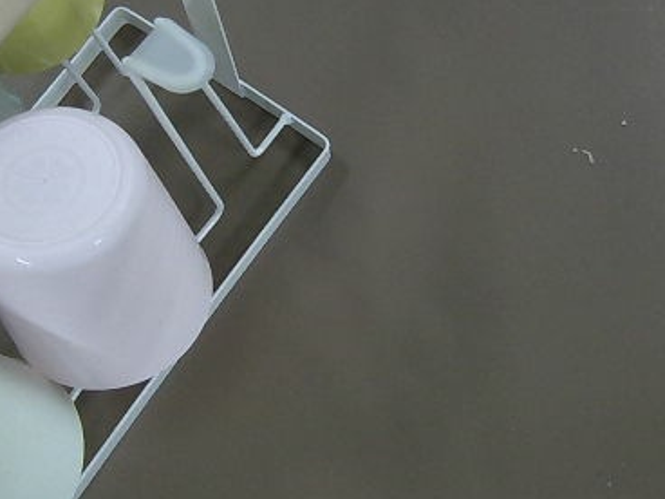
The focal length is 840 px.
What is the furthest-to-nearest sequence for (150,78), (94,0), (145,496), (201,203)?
(201,203)
(145,496)
(94,0)
(150,78)

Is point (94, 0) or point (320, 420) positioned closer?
point (94, 0)

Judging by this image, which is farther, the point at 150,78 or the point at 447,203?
the point at 447,203

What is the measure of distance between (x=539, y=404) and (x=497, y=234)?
0.272ft

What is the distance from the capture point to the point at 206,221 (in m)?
0.41

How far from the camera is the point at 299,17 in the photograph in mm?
436

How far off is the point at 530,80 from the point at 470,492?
20.5 cm

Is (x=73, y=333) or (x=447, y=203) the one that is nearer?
(x=73, y=333)

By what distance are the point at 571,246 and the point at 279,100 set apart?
16.2 centimetres

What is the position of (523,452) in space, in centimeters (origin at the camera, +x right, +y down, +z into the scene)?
(8.6, 9.2, 37.7)

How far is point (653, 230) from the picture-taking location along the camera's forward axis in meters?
0.40

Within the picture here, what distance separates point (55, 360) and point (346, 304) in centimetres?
15.1

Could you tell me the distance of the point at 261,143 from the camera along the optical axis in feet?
1.34

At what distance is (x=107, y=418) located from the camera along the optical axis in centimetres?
38.4

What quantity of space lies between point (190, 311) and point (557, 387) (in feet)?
0.59

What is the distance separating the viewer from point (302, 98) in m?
0.42

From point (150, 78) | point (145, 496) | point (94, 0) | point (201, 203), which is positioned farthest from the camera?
point (201, 203)

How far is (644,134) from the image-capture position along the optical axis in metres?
0.42

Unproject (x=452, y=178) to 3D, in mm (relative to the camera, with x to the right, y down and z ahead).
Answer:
(59, -35, 412)

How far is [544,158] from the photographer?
1.358ft

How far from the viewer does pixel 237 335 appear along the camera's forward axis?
394 mm

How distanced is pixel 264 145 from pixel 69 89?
0.338 ft

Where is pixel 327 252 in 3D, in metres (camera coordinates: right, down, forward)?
(-0.002, 0.001, 0.403)
